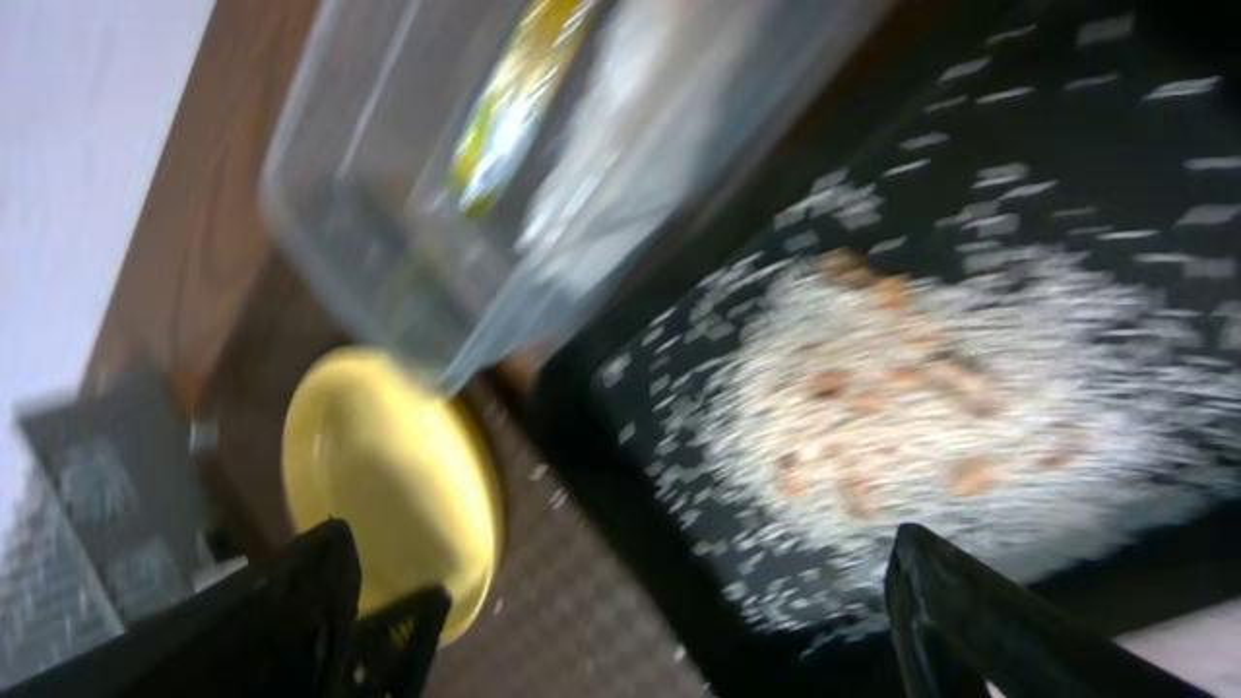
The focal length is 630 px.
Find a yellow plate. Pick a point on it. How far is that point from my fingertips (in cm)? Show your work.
Where the fingertips would meet: at (613, 577), depth ≈ 9.5 cm
Yellow plate: at (390, 472), depth ≈ 39.6 cm
Ahead = object depth − fingertip depth = 39.6 − 9.5 = 30.1 cm
Right of the fingertips ≈ -14.1 cm
Down from the fingertips ≈ 4.5 cm
Total distance = √(ahead² + right² + down²) = √(30.1² + (-14.1)² + 4.5²) = 33.5 cm
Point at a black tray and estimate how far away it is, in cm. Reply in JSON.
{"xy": [1174, 572], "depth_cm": 20.7}
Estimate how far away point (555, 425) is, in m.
0.290
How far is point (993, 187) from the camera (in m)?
0.218
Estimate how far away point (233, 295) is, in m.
0.465
